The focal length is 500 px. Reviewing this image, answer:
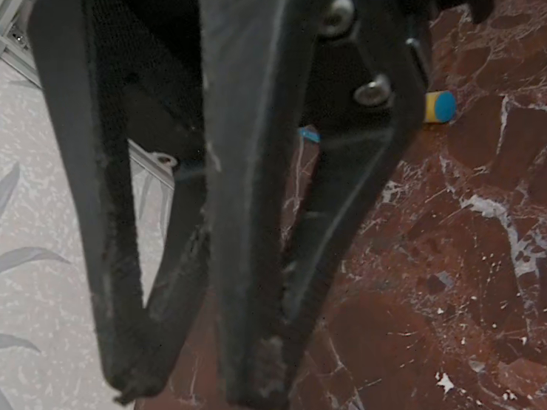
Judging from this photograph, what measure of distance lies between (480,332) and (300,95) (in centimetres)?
31.3

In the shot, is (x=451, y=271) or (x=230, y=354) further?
(x=451, y=271)

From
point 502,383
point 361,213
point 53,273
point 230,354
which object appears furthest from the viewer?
point 53,273

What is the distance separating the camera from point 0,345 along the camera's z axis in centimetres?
54.3

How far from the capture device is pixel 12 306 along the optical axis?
573 millimetres

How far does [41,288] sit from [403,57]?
2.009 feet

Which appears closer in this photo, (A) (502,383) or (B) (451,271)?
(A) (502,383)

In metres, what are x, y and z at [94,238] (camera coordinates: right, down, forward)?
(-0.035, 0.006, 0.094)

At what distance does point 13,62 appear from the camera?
710 mm

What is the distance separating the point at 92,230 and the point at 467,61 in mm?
489

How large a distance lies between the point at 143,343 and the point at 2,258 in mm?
587

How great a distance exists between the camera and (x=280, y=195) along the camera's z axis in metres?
0.084

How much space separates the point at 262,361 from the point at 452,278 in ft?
1.098

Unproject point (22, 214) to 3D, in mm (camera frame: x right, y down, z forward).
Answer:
(-341, 13, 636)

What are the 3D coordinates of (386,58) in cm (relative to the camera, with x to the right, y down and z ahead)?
(2.3, -2.8, 11.0)

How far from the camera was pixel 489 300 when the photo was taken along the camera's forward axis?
0.359 meters

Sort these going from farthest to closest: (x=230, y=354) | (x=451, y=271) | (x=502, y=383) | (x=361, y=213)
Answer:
(x=451, y=271), (x=502, y=383), (x=361, y=213), (x=230, y=354)

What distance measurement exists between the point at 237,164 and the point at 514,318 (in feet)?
1.039

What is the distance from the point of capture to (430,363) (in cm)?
36.2

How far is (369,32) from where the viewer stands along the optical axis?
0.104 m

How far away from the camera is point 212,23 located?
0.275 ft

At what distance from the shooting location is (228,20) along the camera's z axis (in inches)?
3.24
